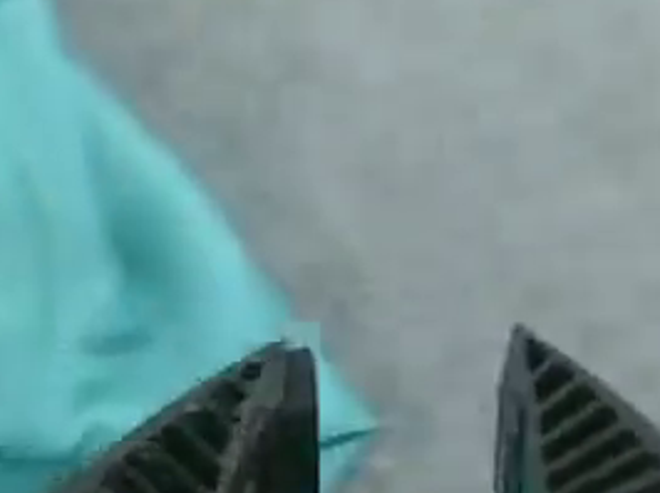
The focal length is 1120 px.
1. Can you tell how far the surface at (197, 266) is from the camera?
roughly 9.5 inches
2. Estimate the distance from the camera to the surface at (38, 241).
roughly 9.5 inches
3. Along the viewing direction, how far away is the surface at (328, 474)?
roughly 9.2 inches
